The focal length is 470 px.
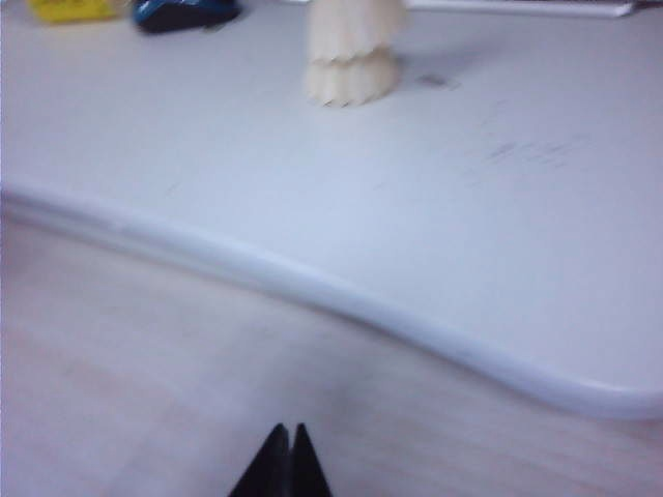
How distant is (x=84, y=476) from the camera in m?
0.203

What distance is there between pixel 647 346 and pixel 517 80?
19.3cm

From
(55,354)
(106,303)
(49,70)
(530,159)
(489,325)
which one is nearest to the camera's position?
(489,325)

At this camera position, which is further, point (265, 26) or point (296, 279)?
point (265, 26)

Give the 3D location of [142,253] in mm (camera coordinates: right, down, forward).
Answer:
(-117, 4, 284)

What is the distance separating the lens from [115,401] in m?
0.228

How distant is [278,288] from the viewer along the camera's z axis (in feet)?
0.717

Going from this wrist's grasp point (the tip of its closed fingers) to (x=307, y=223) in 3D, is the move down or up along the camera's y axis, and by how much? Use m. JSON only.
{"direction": "up", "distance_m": 0.048}

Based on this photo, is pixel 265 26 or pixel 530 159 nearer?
pixel 530 159

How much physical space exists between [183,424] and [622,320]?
0.184 metres

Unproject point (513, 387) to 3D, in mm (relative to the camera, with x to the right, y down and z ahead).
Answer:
(63, 50, 169)

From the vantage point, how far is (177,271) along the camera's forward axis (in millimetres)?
288

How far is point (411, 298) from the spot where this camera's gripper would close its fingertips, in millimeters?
94

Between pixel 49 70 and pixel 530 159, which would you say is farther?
pixel 49 70

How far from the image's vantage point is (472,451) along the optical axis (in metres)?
0.192

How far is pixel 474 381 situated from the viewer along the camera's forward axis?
21.3cm

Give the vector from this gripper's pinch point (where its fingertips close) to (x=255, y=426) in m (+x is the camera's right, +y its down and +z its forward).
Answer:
(-0.028, 0.043, 0.115)

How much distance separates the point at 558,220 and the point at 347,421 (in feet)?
0.413

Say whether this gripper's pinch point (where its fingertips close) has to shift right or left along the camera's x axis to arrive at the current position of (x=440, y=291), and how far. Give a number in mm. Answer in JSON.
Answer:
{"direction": "right", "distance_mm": 49}

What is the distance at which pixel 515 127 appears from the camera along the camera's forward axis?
0.834 feet

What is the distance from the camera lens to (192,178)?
25.7 centimetres

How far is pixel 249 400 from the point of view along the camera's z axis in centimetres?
22.0

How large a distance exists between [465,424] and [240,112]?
22.6 cm

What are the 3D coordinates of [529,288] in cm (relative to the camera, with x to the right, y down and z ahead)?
(7.2, 1.6, 17.7)

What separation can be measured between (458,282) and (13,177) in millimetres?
262

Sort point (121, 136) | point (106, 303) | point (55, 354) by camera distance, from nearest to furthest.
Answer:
point (55, 354), point (106, 303), point (121, 136)

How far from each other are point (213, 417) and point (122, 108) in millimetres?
228
